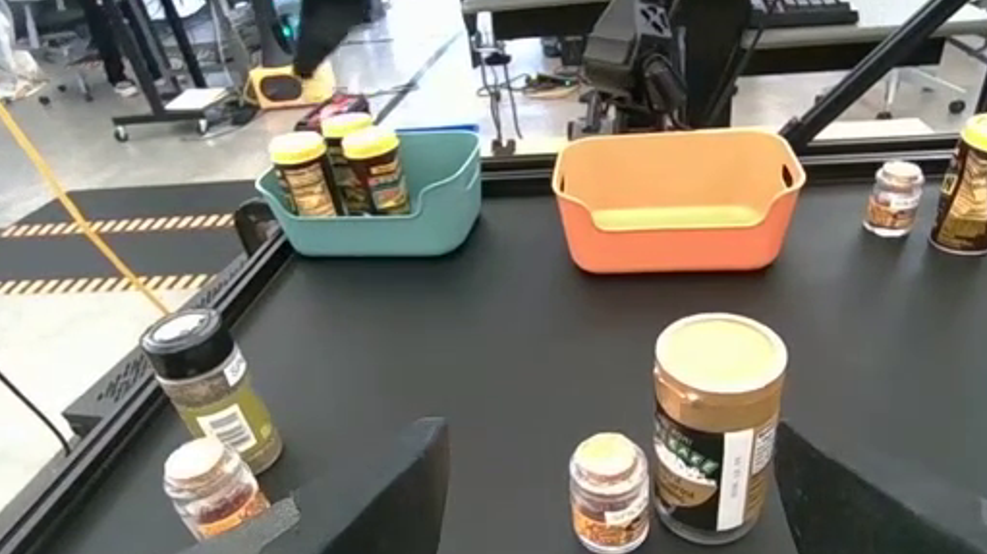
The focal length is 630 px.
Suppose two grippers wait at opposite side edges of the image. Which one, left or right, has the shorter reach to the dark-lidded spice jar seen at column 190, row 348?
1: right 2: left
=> 2
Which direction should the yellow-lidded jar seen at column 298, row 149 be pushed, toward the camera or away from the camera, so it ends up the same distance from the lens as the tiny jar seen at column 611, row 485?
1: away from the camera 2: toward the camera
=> 2
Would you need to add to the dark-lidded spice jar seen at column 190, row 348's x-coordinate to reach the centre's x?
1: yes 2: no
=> 1
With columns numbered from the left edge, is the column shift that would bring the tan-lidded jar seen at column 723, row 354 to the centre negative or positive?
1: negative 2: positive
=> 1
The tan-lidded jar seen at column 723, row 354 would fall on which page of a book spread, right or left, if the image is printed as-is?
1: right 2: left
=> 1
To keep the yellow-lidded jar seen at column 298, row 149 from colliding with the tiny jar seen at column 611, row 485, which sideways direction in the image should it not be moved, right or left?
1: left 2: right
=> 2
